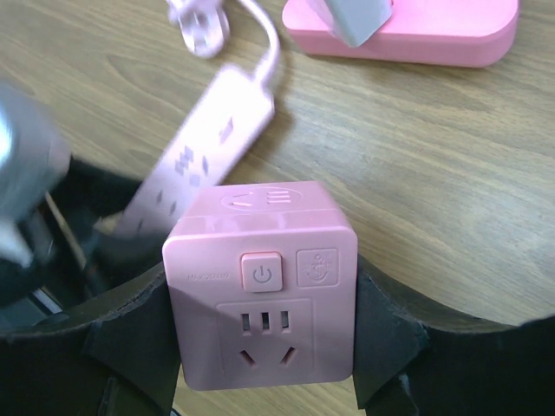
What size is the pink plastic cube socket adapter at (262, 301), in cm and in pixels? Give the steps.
Actual size ≈ 7.9 cm
Edge pixels: (256, 184), (268, 386)
Apparent size = √((268 - 256)² + (386 - 184)²) = 202 px
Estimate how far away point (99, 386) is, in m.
0.071
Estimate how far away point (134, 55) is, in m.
0.311
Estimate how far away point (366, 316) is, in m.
0.101
